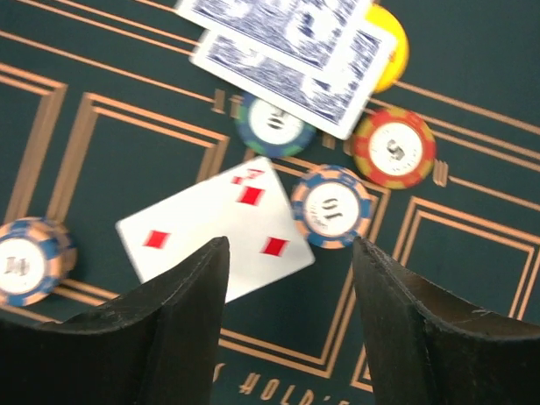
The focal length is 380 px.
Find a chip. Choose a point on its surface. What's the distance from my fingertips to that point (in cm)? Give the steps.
Where the fingertips would meet: at (287, 267), depth ≈ 14.8 cm
Chip: at (330, 199), depth ≈ 19.4 cm
Ahead = object depth - fingertip depth = 19.4 - 14.8 = 4.6 cm
Right of the fingertips ≈ 2.1 cm
Down from the fingertips ≈ -2.6 cm
Total distance = sqrt(ahead^2 + right^2 + down^2) = sqrt(4.6^2 + 2.1^2 + (-2.6)^2) = 5.7 cm
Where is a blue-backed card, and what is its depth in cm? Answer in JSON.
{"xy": [297, 21], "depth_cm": 19.7}
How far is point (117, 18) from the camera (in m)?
0.201
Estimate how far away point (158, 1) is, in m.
0.202
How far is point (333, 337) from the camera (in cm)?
20.5
